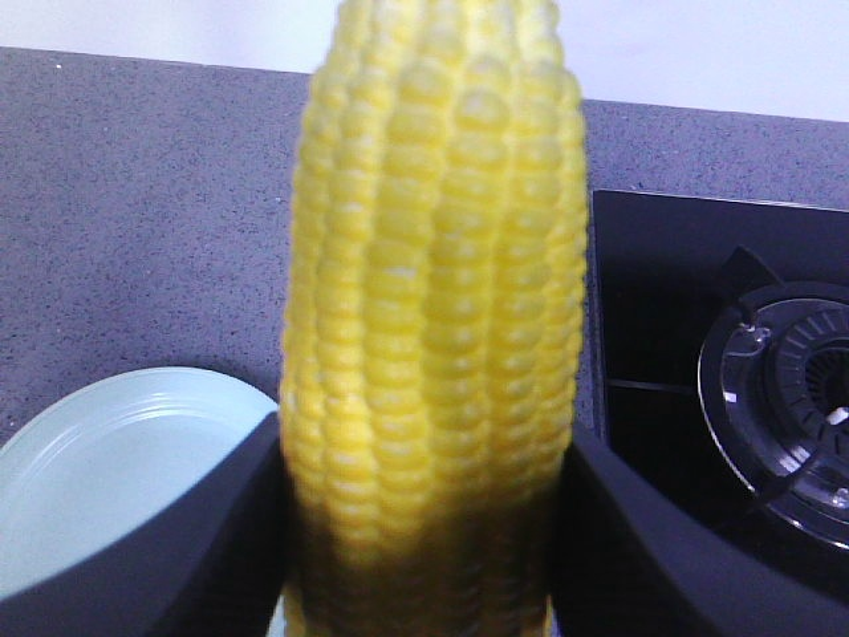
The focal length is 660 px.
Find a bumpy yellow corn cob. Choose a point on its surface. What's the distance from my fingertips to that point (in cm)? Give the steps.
Where the fingertips would meet: at (421, 458), depth ≈ 12.0 cm
Bumpy yellow corn cob: at (431, 337), depth ≈ 8.8 cm
Ahead = object depth - fingertip depth = 8.8 - 12.0 = -3.2 cm
Right of the fingertips ≈ 0.1 cm
Down from the fingertips ≈ -2.4 cm
Total distance = √(ahead² + right² + down²) = √((-3.2)² + 0.1² + (-2.4)²) = 4.0 cm
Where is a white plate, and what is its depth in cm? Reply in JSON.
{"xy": [108, 457], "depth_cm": 38.9}
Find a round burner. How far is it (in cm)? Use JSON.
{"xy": [774, 364], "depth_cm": 39.8}
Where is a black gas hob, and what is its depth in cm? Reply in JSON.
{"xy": [706, 507], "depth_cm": 38.3}
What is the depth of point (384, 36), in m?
0.085
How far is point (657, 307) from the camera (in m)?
0.454
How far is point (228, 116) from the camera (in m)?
0.554
